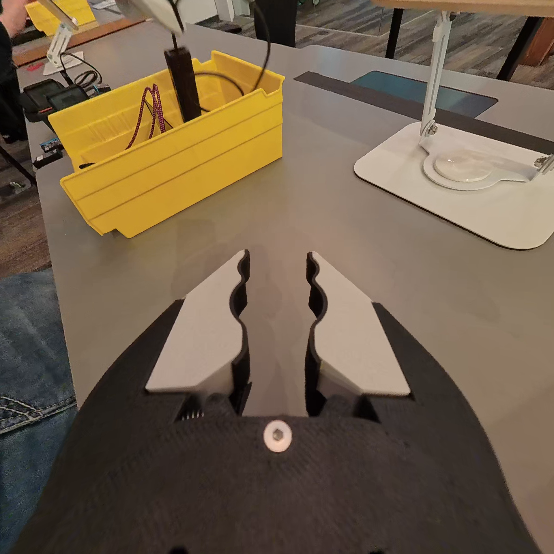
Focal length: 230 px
Estimate how far from the lens the grey table located at (x=344, y=228) is. -> It's about 28.0 centimetres away.
How much distance separates the camera from the yellow bin located at (x=179, y=177)? -> It's about 30.1 centimetres away.
Please tell me whether point (x=101, y=76) or point (x=186, y=327) is farther from the camera. -> Point (x=101, y=76), it's more distant.
Which one's further back, point (x=211, y=105) or point (x=13, y=376)? -> Point (x=211, y=105) is the farther one.
